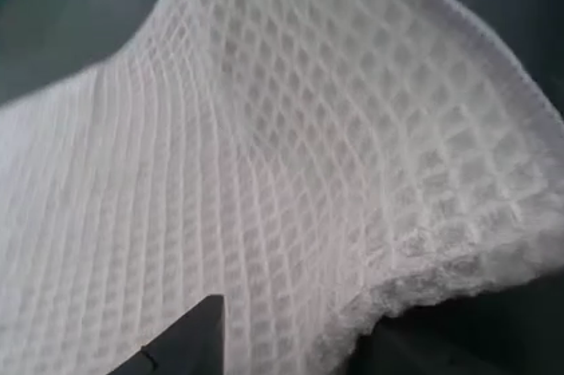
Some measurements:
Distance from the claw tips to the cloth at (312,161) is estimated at 5 centimetres.
